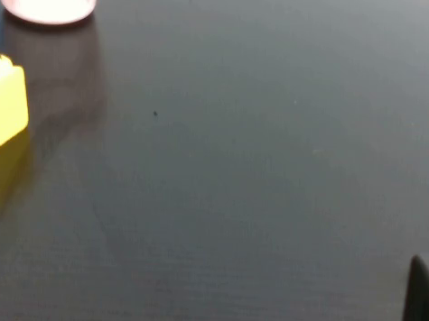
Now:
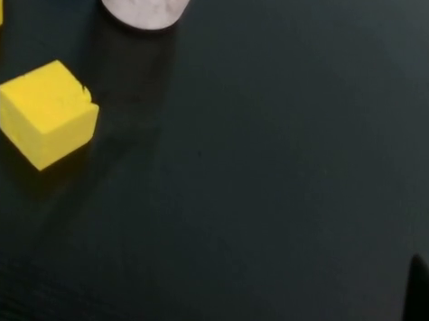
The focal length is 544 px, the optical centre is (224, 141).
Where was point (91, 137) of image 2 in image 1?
[28, 119]
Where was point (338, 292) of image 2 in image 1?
[355, 204]
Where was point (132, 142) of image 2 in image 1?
[77, 118]
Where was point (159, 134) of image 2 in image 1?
[105, 106]
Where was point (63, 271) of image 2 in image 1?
[32, 255]
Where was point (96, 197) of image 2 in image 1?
[50, 175]
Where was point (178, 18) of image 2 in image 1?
[93, 6]
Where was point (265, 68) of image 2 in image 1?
[199, 32]
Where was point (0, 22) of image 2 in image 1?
out of view
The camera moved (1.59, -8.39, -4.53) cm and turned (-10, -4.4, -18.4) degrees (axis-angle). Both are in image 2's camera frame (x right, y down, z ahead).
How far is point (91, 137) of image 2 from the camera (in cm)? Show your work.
In image 1: (28, 119)
Lens distortion: small
Without the rotation = (28, 119) rotated by (10, 4.4, 18.4) degrees = (100, -30)
Shift in y = -30 − 137 = -167 px
Pixels from centre = -30 − 141 = -171 px
Depth = (focal length × move down − pixels from centre × move ahead) / shift = (544 × (-8.39) − (-171) × (-4.53)) / (-167) = (-4564.16 − 774.63) / (-167) = -5338.79 / (-167) = 32.0 cm
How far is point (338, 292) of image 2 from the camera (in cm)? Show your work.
In image 1: (355, 204)
Lens distortion: small
Without the rotation = (355, 204) rotated by (10, 4.4, 18.4) degrees = (386, 156)
Shift in y = 156 − 292 = -136 px
Pixels from centre = 156 − 141 = 15 px
Depth = (focal length × move down − pixels from centre × move ahead) / shift = (544 × (-8.39) − 15 × (-4.53)) / (-136) = (-4564.16 − (-67.95)) / (-136) = -4496.21 / (-136) = 33.1 cm
